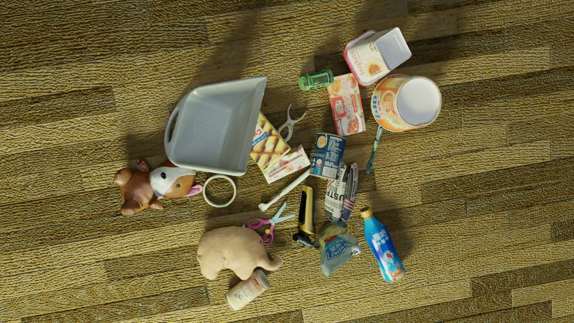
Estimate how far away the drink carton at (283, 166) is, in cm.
105.6
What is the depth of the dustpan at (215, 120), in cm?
93.2
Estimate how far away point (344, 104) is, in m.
1.04
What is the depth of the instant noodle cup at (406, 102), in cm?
101.1
